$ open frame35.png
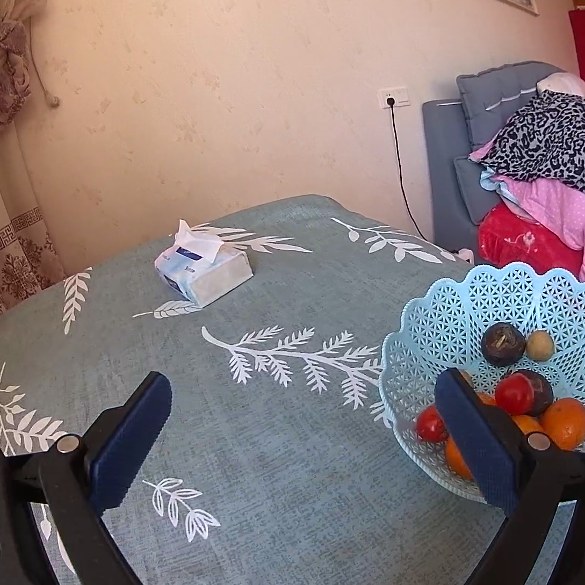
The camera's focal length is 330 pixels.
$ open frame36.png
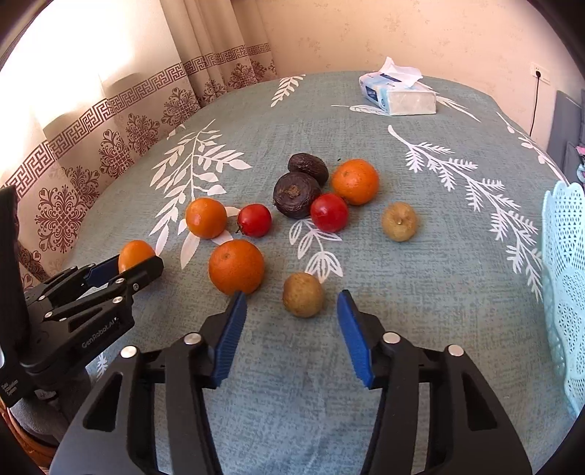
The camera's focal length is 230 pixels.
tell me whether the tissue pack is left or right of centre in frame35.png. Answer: Left
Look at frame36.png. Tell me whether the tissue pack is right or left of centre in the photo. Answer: Right
